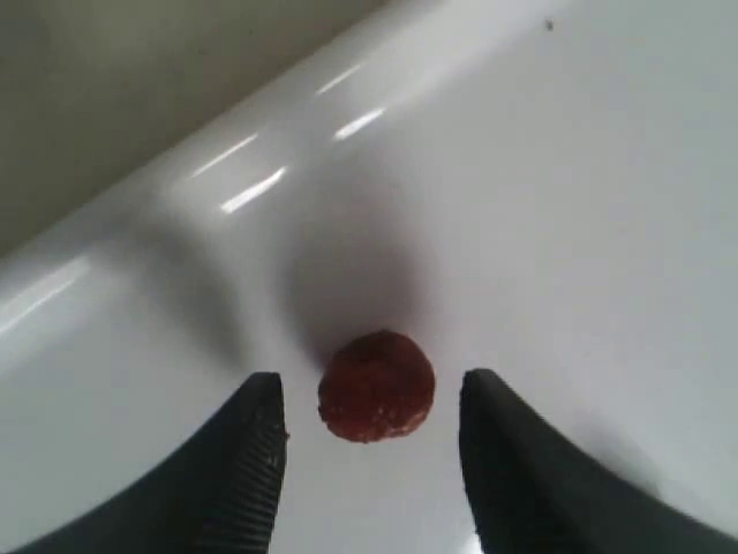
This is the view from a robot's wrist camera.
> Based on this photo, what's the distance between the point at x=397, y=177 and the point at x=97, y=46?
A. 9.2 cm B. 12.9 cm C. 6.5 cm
C
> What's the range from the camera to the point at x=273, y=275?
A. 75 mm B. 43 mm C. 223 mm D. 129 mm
D
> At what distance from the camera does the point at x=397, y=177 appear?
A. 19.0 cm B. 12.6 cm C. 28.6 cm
B
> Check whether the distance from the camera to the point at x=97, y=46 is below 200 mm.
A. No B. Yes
B
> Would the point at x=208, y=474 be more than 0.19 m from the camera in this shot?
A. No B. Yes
A
